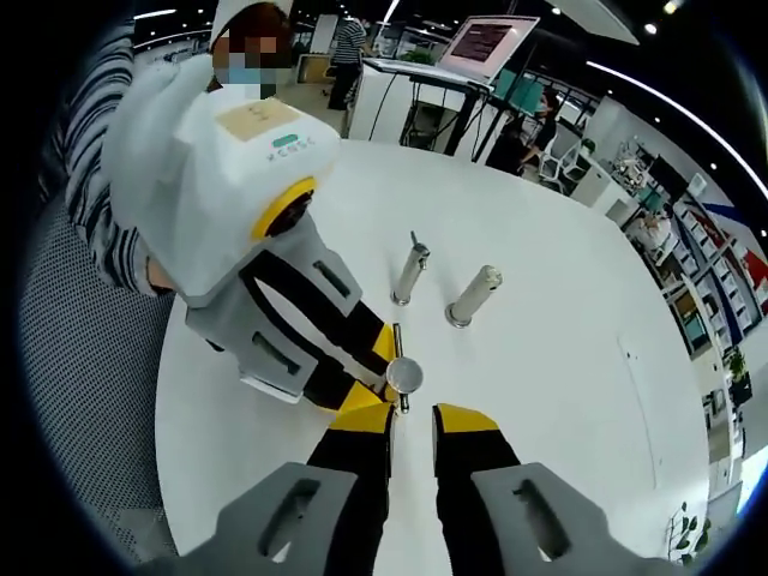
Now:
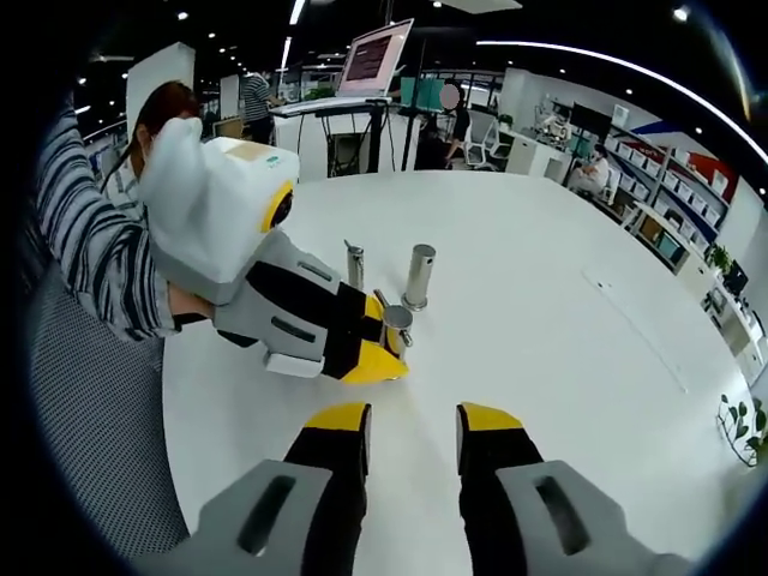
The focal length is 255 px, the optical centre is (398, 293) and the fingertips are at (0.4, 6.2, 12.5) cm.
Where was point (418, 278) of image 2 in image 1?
[473, 297]
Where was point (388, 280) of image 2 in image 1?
[440, 289]
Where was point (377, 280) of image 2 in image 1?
[428, 288]
